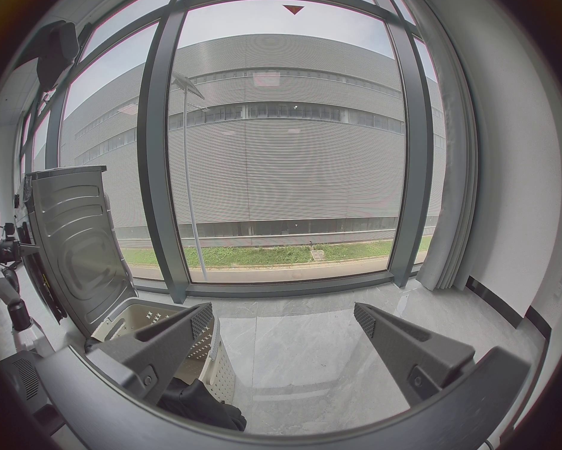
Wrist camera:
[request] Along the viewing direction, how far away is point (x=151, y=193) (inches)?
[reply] 23.3 inches
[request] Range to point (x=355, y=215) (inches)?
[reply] 34.1 inches
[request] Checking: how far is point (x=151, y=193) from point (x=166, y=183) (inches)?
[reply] 5.3 inches
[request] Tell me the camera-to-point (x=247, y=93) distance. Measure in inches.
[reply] 24.4 inches
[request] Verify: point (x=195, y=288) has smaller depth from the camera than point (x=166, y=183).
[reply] No
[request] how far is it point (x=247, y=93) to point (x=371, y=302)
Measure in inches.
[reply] 52.8 inches
